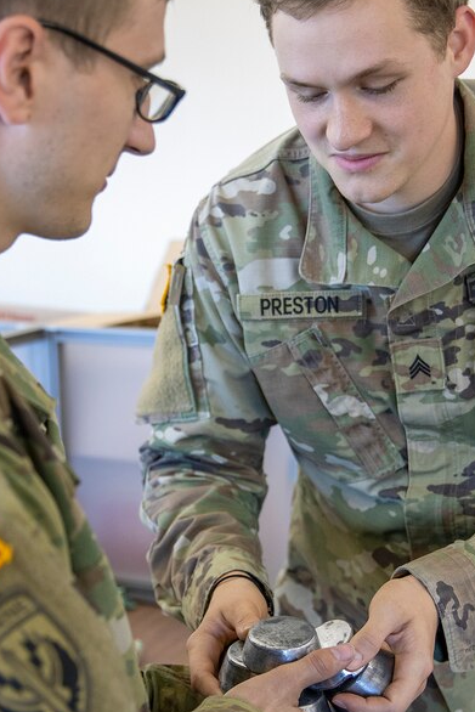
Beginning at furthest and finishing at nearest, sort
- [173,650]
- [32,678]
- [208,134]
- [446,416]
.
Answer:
[208,134] > [173,650] > [446,416] > [32,678]

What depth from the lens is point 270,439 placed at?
328 centimetres

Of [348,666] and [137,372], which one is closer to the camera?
[348,666]

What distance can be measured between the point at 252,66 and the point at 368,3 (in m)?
3.17

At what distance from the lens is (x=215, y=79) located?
4.45 m

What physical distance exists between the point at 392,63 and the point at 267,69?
3142 millimetres

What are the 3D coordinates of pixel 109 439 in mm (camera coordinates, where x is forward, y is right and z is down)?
(3584, -445, 290)

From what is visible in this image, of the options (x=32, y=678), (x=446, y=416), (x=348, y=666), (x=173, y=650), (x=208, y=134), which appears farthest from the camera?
(x=208, y=134)

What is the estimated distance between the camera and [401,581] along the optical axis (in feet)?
4.31

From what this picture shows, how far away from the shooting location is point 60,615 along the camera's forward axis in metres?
0.67

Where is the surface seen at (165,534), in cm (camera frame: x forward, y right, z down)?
(153, -11, 27)

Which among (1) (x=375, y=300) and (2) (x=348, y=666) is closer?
(2) (x=348, y=666)

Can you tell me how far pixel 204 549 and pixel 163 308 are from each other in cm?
42

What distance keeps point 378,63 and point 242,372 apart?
52 centimetres

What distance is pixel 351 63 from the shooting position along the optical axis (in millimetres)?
1291

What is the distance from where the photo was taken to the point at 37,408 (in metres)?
0.94

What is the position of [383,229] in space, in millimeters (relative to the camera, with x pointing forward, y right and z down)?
(1529, 215, -187)

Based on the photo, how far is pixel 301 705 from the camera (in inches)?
45.1

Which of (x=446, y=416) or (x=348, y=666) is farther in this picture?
(x=446, y=416)

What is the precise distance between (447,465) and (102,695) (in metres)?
0.92

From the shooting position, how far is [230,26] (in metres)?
4.38

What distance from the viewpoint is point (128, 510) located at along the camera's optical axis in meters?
3.64

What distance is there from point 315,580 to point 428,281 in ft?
1.68
